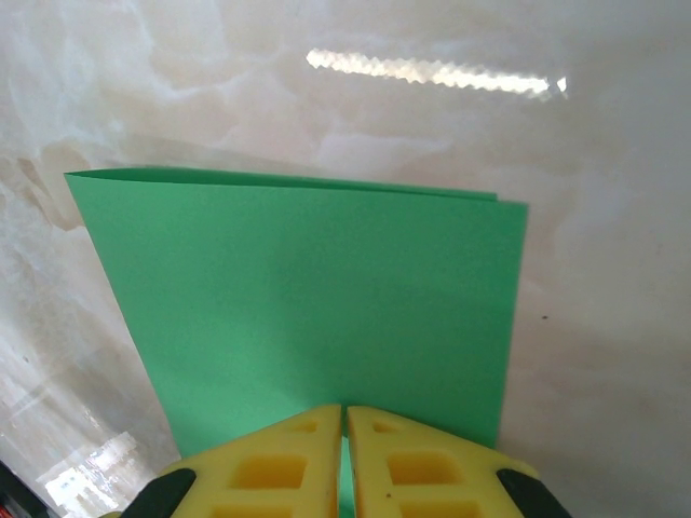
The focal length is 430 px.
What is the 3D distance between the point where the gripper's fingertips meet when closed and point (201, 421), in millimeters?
57

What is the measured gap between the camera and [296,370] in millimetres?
93

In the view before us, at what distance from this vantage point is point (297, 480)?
7.1 centimetres

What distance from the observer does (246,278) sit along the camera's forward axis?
8.9 centimetres

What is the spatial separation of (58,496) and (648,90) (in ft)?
1.211

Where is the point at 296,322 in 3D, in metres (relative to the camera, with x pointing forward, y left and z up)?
(0.087, 0.010, -0.012)

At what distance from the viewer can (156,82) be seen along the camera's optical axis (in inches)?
3.18

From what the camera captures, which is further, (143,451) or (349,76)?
(143,451)

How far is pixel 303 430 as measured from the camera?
0.259 ft

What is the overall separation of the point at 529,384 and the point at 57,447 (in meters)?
0.262

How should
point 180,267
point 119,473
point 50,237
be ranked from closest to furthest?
point 180,267 → point 50,237 → point 119,473

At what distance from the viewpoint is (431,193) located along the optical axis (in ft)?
0.202

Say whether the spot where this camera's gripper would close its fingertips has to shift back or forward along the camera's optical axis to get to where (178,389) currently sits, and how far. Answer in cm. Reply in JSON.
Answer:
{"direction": "forward", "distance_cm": 3.2}

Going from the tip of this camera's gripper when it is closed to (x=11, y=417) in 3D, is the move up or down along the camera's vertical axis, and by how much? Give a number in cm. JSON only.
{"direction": "down", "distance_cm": 5.9}

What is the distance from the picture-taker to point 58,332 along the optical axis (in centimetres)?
16.0

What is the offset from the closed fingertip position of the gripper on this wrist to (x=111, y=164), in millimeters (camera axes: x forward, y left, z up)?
(6, 56, 59)

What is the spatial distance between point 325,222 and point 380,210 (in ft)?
0.036

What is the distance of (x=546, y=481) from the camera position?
71 mm

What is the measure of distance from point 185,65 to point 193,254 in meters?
0.038

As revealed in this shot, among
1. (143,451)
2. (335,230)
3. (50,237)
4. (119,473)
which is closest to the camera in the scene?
(335,230)

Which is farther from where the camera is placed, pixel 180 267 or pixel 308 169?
pixel 180 267

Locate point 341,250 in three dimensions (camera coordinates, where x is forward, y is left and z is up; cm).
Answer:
(7.4, 0.1, 0.2)

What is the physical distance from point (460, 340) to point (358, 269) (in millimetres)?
20

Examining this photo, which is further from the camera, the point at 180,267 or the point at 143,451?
the point at 143,451

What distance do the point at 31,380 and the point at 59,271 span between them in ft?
0.343

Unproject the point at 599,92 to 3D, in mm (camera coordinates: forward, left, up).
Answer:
(47, -28, 19)

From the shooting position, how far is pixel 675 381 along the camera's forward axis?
0.054 meters
